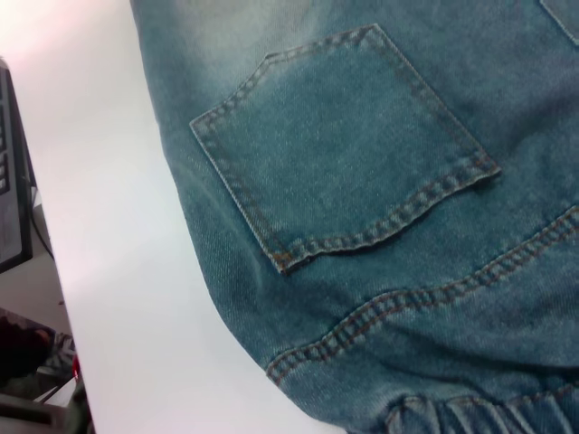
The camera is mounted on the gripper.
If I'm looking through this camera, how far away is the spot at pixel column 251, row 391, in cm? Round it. 24cm
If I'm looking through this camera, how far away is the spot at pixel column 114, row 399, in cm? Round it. 26cm
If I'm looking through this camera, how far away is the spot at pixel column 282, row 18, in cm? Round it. 34cm
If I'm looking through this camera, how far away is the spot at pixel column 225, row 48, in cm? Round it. 34cm
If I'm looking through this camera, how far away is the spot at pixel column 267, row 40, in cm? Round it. 33cm
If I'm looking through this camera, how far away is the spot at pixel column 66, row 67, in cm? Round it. 39cm
